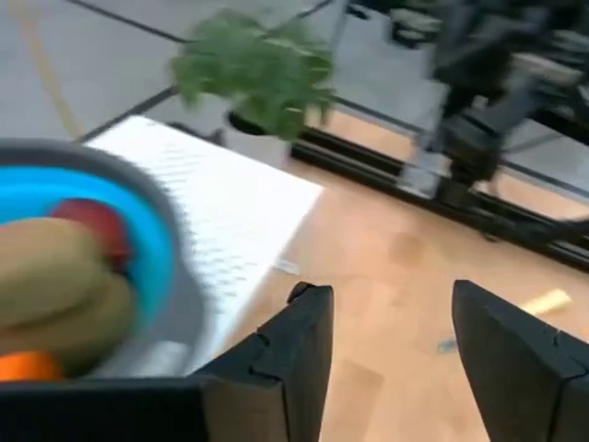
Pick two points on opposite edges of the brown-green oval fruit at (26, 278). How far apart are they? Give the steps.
Physical size ≈ 4.8 cm
Endpoints: (14, 223), (36, 319)
Size in the image = √((36 − 14)² + (319 − 223)²) = 98 px
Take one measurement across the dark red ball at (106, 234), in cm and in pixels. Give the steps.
Physical size ≈ 4.8 cm
Endpoints: (66, 199), (130, 254)
Size in the image = √((130 − 66)² + (254 − 199)²) = 84 px
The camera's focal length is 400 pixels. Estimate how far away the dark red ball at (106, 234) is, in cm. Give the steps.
Depth = focal length × physical size ÷ size in the image = 400 × 4.8 ÷ 84 = 22.9 cm
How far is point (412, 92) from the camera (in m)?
2.840
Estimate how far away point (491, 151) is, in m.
0.541
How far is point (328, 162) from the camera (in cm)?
63.6
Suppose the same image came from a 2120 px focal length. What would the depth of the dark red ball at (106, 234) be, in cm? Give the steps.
Depth = focal length × physical size ÷ size in the image = 2120 × 4.8 ÷ 84 = 121.1 cm
